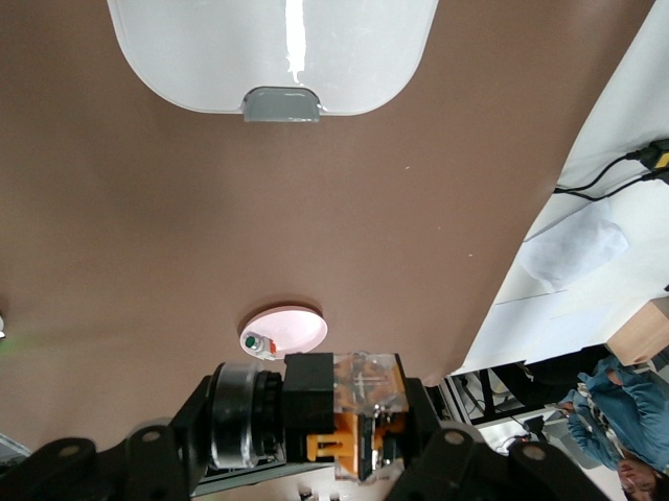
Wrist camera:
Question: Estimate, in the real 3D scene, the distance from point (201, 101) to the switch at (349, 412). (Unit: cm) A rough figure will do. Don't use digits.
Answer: Twenty-eight centimetres

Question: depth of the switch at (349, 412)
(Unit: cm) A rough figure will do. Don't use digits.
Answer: Twelve centimetres

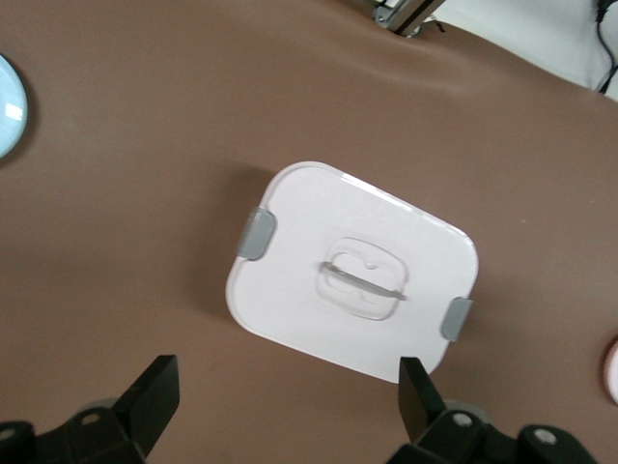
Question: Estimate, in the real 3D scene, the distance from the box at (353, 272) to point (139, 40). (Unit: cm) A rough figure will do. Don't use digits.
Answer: Forty-seven centimetres

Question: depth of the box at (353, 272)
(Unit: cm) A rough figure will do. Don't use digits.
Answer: Fifty centimetres

